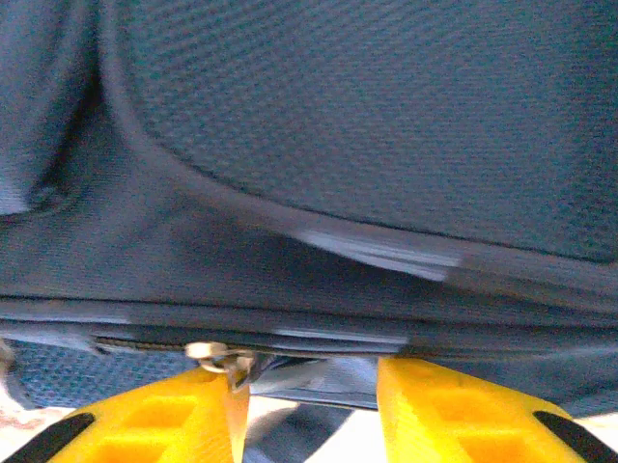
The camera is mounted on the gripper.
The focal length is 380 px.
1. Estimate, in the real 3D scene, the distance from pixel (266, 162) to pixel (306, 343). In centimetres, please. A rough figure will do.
4 cm
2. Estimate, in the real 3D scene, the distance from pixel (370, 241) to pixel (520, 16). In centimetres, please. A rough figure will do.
5 cm
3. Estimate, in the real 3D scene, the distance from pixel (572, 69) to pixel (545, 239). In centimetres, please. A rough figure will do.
3 cm
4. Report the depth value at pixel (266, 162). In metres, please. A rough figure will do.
0.06 m
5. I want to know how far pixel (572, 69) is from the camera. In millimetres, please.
68 mm
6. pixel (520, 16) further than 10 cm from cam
no
